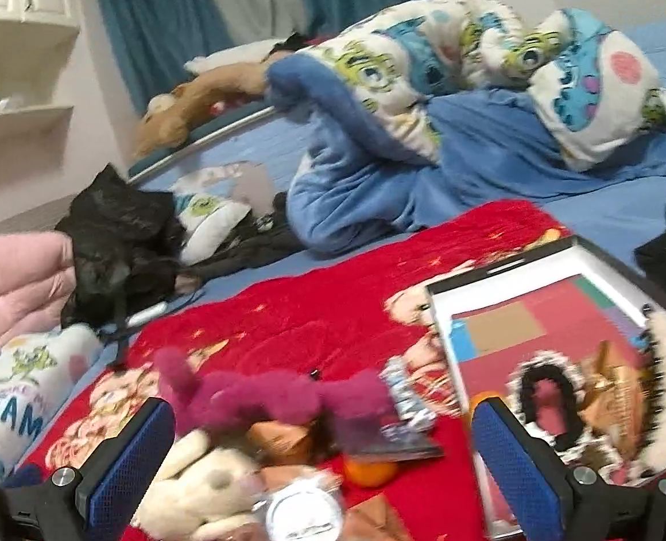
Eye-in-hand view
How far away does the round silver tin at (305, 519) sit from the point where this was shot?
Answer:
7.5 inches
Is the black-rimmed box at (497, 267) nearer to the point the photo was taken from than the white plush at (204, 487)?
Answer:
No
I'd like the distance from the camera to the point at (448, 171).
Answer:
30.2 inches
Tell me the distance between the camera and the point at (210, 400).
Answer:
10.9 inches
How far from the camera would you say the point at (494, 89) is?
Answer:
33.5 inches
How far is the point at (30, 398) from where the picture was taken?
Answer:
18.4 inches
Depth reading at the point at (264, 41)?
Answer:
56.7 inches
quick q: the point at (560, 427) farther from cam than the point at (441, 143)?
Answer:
No
